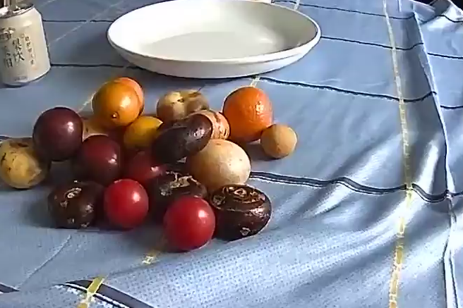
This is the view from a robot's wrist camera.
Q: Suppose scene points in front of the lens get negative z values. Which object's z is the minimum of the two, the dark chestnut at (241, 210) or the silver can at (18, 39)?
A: the silver can
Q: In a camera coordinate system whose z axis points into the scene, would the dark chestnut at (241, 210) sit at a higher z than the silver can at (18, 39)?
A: no
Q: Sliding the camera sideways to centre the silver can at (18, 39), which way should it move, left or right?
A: left
